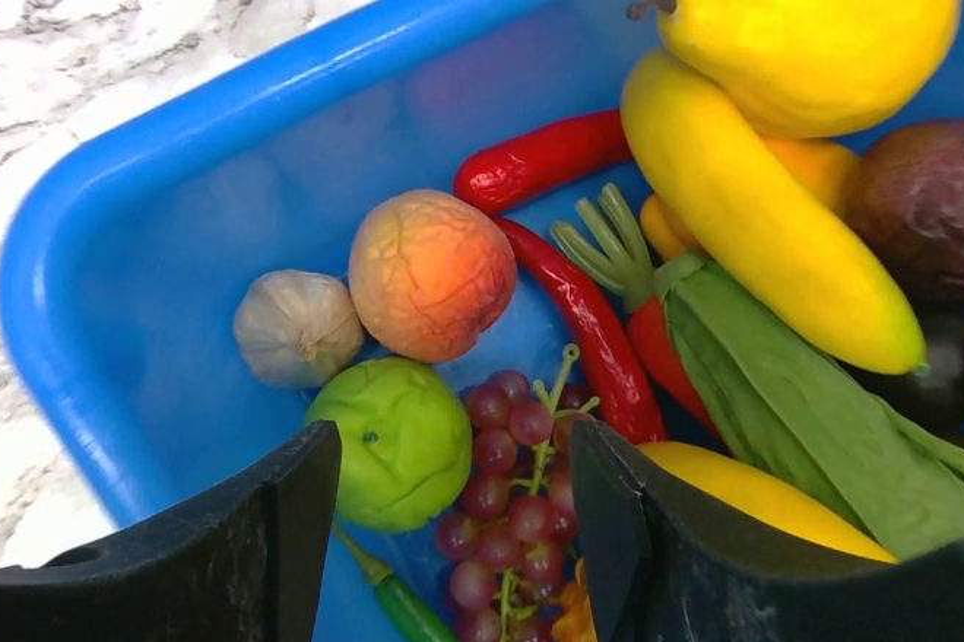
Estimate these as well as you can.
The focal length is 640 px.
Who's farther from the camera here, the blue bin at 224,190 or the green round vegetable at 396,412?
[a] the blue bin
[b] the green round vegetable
[b] the green round vegetable
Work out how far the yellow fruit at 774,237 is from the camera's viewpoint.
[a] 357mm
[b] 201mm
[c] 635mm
[b] 201mm
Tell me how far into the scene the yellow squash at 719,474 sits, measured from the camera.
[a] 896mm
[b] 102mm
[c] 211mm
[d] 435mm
[c] 211mm
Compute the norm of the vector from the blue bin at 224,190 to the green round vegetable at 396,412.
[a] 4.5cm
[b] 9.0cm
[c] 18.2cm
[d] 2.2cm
[b] 9.0cm
